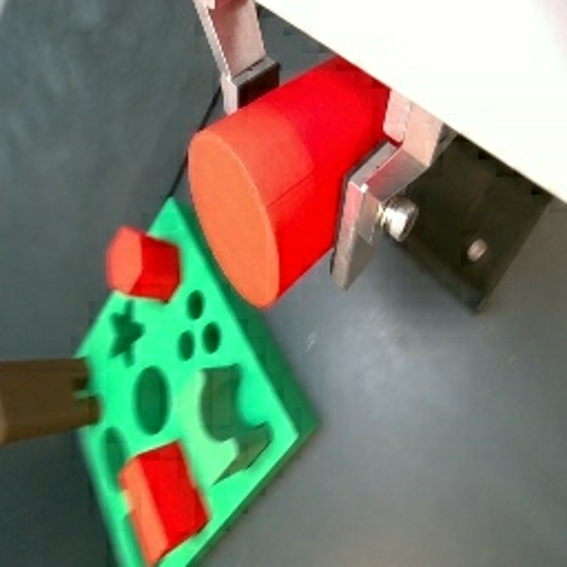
From the camera's viewpoint, the farther of the point at (196, 386) and the point at (58, 269) is the point at (58, 269).
From where the picture was taken, the point at (426, 153) is about 99 mm away.
The point at (249, 231) has a depth from the camera of 118 mm.
Between the point at (114, 508) and the point at (196, 386), the distance is 196 mm.
The estimated depth of the point at (125, 401) from the camera is 379 mm.
Seen from the camera, the point at (114, 508) lies at a depth of 373 mm.
